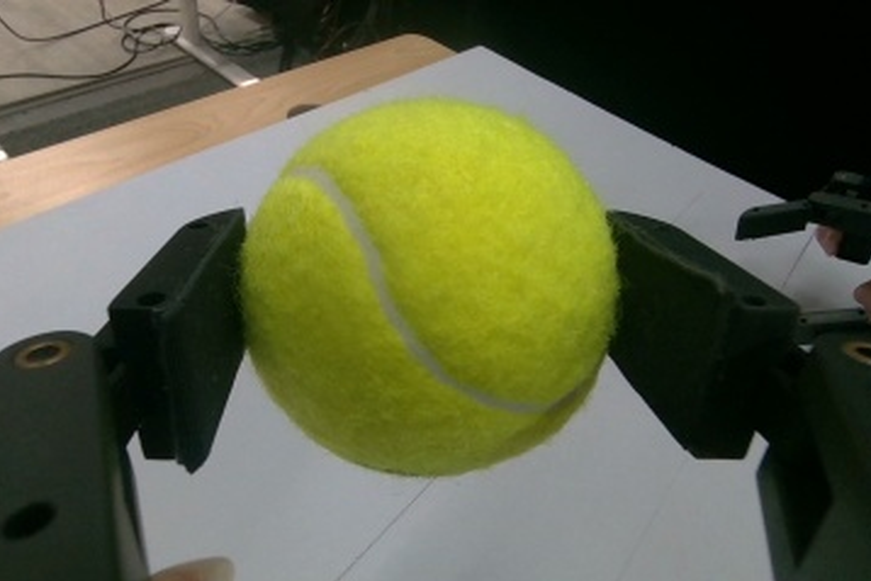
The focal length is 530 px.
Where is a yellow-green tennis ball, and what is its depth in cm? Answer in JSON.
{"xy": [429, 278], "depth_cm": 7.8}
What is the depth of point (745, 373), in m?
0.077
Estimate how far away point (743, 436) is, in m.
0.081
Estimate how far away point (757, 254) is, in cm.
42.9
